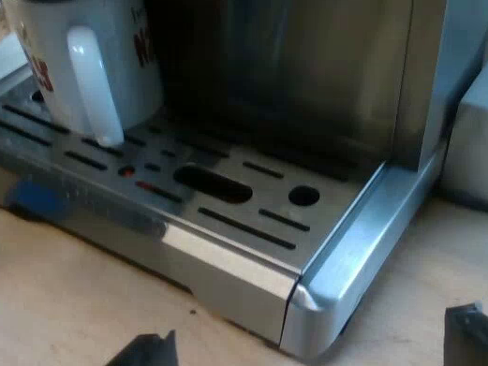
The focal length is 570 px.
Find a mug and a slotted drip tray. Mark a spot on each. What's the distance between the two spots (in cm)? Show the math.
Mug: at (88, 49), depth ≈ 31.6 cm
Slotted drip tray: at (275, 208), depth ≈ 34.1 cm
Offset in the image plane ≈ 13.3 cm
Depth offset = 34.1 − 31.6 = 2.5 cm
Straight-line distance = √(offset in the image plane² + depth offset²) = √(13.3² + 2.5²) = 13.5 cm
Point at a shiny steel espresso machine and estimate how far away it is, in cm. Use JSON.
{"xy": [286, 164], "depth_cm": 36.8}
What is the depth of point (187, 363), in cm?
33.6
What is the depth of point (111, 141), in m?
0.351
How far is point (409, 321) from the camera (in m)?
0.352
